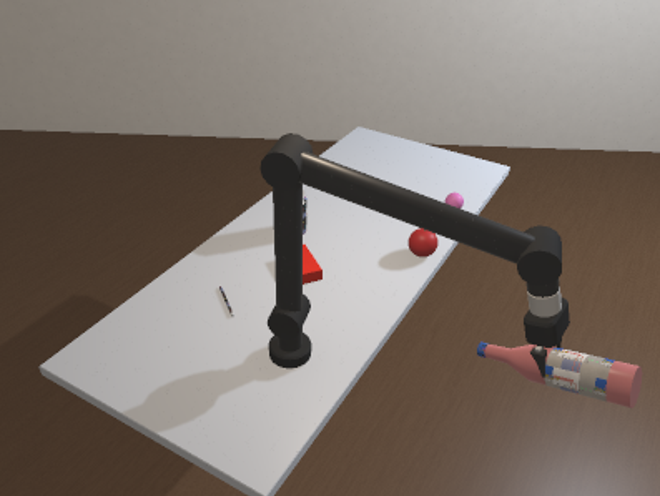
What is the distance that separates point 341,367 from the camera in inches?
52.15

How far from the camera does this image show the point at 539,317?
1.080m

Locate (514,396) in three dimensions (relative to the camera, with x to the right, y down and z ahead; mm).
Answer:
(754, 609, 2442)

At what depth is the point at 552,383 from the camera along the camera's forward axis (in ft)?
3.712

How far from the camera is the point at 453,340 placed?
270.0cm

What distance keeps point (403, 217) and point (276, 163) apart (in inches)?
9.27

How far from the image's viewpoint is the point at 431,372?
2.541 m

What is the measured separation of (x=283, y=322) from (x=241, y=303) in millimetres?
273

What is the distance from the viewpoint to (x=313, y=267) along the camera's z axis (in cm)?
156.0

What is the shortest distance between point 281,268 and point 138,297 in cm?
50.5

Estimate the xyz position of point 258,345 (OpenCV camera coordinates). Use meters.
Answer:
(-0.164, 0.224, 1.372)

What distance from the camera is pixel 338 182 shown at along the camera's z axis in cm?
103.6

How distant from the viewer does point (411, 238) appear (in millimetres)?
1638

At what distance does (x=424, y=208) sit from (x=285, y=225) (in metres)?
0.262

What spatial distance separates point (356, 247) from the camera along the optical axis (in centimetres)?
169.6

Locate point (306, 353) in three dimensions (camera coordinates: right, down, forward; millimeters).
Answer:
(-51, 232, 1312)
